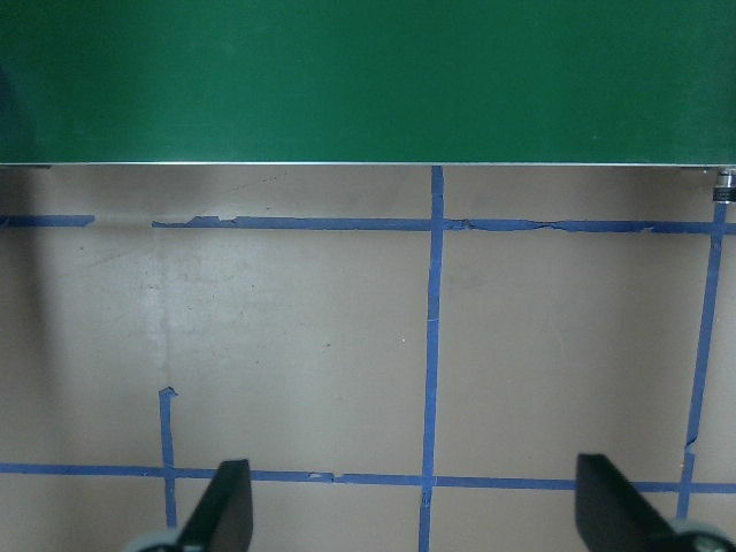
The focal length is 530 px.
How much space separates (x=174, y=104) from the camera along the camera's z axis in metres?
0.379

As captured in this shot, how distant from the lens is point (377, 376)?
0.487m

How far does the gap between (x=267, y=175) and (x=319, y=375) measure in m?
0.186

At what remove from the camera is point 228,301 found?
48.0 cm

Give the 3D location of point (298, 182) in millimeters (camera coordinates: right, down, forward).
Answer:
(-64, -80, 460)

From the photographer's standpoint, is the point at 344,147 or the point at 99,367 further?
the point at 99,367

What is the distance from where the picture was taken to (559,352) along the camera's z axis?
0.477m

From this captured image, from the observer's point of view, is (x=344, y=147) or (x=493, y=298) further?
(x=493, y=298)

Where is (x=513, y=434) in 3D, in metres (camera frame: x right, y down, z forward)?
(0.130, 0.147, 0.492)

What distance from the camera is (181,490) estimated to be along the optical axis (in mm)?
514

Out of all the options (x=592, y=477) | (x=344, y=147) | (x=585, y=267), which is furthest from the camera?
(x=585, y=267)

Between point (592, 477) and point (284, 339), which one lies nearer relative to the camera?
point (592, 477)

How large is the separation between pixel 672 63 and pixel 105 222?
467 mm

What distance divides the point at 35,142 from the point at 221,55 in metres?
0.151

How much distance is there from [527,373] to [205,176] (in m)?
0.335

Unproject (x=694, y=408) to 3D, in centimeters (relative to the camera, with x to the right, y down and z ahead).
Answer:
(29.2, 12.2, 48.2)

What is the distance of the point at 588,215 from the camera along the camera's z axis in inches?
17.95

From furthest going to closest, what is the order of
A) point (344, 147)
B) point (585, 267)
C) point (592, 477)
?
point (585, 267)
point (344, 147)
point (592, 477)

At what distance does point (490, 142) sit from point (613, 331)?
21.7 cm

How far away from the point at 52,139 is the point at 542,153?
353 millimetres

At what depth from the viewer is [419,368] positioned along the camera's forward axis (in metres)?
0.484

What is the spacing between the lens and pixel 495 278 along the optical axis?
0.468m

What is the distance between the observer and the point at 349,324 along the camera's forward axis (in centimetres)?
48.0
